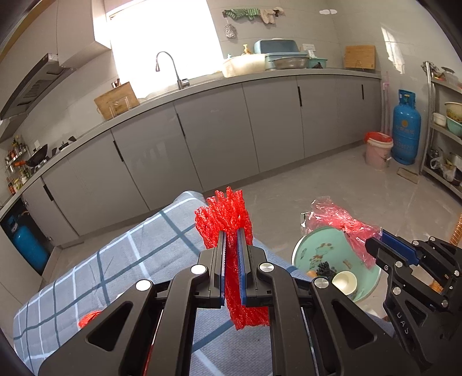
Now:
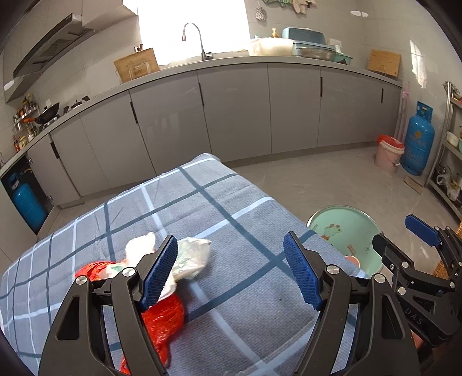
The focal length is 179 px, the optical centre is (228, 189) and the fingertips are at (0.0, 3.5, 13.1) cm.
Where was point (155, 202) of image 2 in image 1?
[141, 250]
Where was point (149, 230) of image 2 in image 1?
[138, 279]
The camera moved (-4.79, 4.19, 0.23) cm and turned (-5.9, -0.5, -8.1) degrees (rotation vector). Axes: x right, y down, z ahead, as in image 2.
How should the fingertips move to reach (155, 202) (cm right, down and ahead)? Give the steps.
Match in image 1: (141, 250)
Lens distortion: too large to triangulate
Depth by eye ≈ 34.4 cm
Right of the camera ≈ -15.0 cm
Down from the camera ≈ 2.6 cm
From the fingertips = (right, down, depth) - fingertips = (-15.0, 2.6, 34.4) - (0.0, 3.5, 13.1) = (-15.0, -0.9, 21.3) cm
Between the fingers? no
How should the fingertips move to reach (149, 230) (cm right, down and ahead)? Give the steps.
Match in image 1: (138, 279)
Lens distortion: too large to triangulate
Depth by eye ≈ 28.5 cm
Right of the camera ≈ -13.9 cm
Down from the camera ≈ 7.1 cm
From the fingertips = (right, down, depth) - fingertips = (-13.9, 7.1, 28.5) - (0.0, 3.5, 13.1) = (-13.9, 3.6, 15.4) cm
Between the fingers? no
